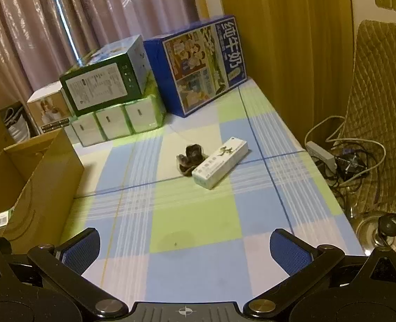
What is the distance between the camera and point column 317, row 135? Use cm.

102.9 centimetres.

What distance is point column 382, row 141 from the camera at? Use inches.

27.8 inches.

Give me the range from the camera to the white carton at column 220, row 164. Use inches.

19.3 inches.

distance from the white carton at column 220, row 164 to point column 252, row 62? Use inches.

20.2 inches.

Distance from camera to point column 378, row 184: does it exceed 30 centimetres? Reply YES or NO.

YES.

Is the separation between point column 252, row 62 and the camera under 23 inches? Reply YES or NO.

NO.

